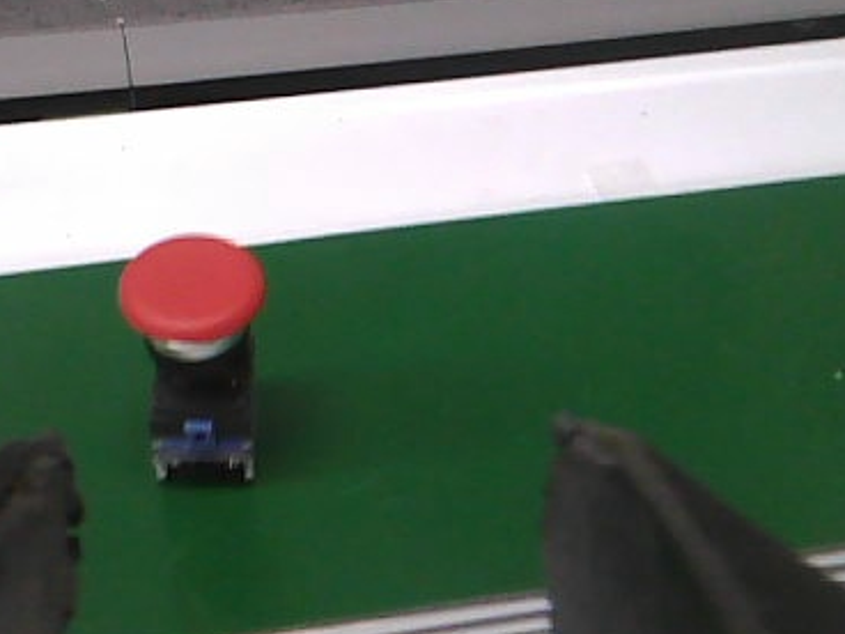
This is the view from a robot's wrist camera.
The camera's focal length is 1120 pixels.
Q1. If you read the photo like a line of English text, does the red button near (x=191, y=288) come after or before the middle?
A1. before

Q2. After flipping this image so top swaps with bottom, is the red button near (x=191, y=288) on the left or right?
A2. left

